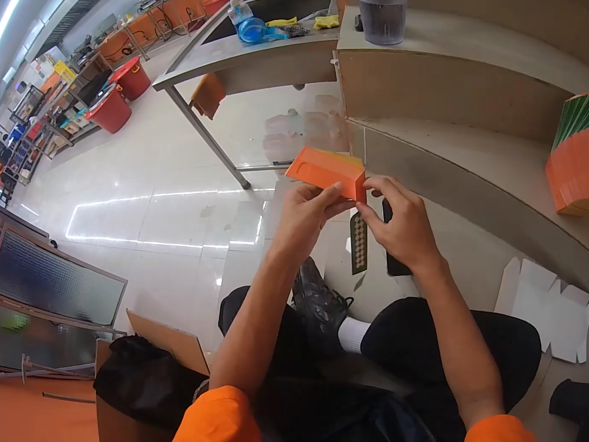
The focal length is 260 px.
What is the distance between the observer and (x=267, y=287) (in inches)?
12.41

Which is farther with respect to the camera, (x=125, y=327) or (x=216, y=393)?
(x=125, y=327)

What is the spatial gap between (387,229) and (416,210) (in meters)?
0.043

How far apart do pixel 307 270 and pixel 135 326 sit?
0.533 metres

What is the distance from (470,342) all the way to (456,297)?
0.060 metres

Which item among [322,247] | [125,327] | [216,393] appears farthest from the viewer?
[125,327]

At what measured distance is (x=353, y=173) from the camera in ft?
1.130

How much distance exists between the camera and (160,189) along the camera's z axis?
5.640 ft

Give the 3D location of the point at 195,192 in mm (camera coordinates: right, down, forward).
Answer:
(-623, -186, 1572)

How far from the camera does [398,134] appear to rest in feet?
1.411

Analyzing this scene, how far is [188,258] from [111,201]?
114.4 centimetres

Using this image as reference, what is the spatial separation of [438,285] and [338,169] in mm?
196

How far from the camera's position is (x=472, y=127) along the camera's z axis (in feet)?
1.322

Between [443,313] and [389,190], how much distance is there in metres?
0.165

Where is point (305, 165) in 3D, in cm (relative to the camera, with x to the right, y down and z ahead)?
(1.4, -7.4, 34.9)

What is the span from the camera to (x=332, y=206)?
0.359m

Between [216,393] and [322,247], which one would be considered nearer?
[216,393]

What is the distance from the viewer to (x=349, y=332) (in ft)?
1.625

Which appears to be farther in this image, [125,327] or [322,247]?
[125,327]

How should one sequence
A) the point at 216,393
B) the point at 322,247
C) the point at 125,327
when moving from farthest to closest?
1. the point at 125,327
2. the point at 322,247
3. the point at 216,393

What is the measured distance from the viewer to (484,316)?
393 mm

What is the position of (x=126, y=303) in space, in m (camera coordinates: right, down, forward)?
(-1.039, 0.464, 1.303)

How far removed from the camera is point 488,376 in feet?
0.702
